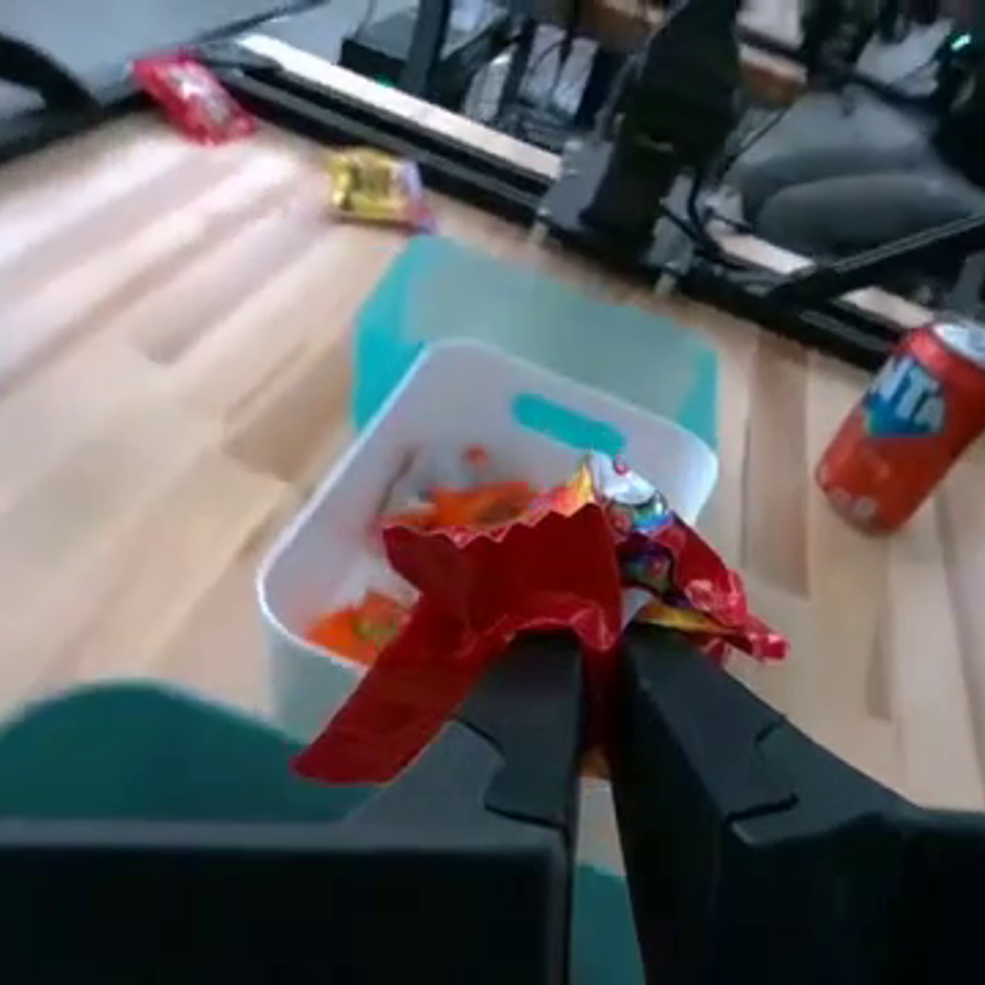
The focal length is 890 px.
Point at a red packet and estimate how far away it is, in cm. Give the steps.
Location: (173, 77)
Edges: (155, 56), (229, 137)
Size in the image = √((229 - 155)² + (137 - 56)²) = 110 px
True size ≈ 8.6 cm
Distance = focal length × true size / size in the image = 890 × 8.6 / 110 = 69.6 cm
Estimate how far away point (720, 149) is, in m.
0.648
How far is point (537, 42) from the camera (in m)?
2.901
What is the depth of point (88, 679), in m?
0.317
